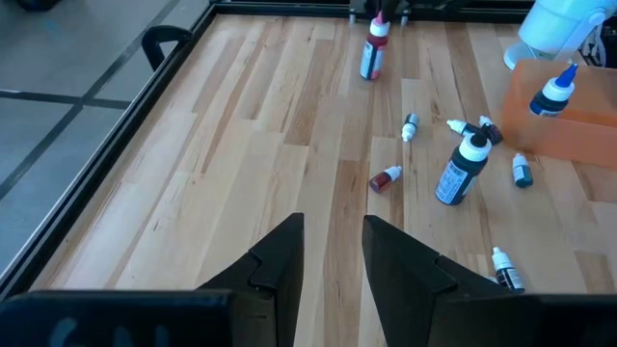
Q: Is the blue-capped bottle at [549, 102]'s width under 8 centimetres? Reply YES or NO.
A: YES
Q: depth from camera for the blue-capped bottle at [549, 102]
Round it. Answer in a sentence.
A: I'd say 36 centimetres.
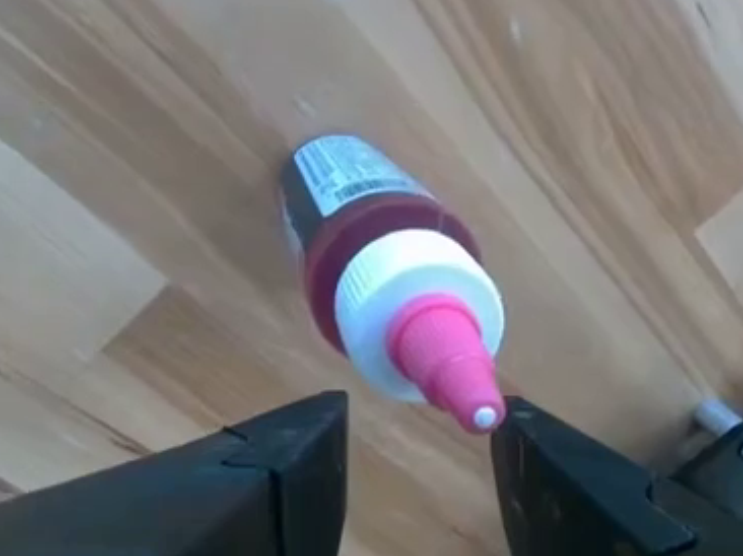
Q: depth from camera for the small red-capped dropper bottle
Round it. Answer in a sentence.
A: I'd say 10 centimetres.
